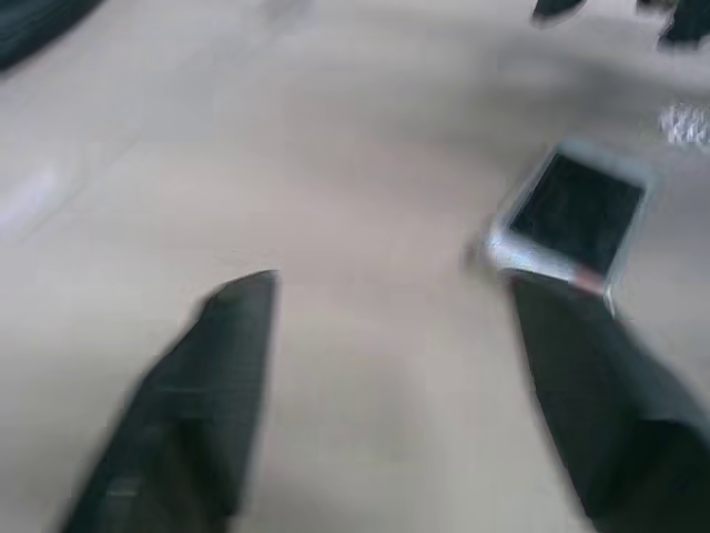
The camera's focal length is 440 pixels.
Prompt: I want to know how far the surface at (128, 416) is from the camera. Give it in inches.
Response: roughly 2.5 inches

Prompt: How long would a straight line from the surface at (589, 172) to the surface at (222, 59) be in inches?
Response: roughly 9.2 inches

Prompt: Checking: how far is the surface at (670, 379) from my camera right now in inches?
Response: roughly 2.5 inches

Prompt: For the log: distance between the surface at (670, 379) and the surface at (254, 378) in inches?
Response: roughly 2.7 inches

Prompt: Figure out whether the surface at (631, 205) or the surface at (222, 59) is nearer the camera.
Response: the surface at (631, 205)

